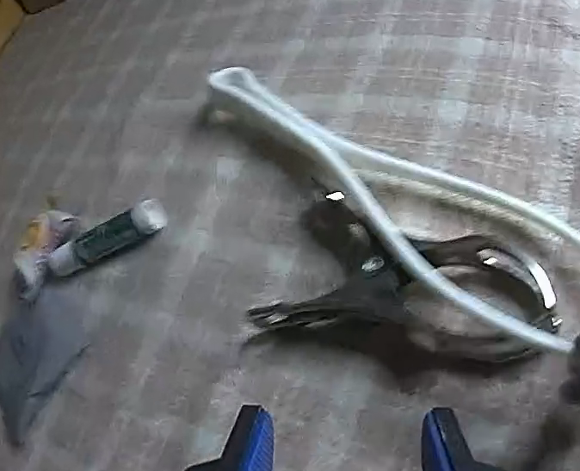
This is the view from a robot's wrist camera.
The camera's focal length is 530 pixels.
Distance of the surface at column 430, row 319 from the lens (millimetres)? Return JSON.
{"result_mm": 215}
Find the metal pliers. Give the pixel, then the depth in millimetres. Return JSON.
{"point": [388, 295], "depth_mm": 225}
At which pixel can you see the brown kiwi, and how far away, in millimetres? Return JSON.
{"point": null, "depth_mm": null}
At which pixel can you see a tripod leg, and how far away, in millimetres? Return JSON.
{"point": null, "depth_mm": null}
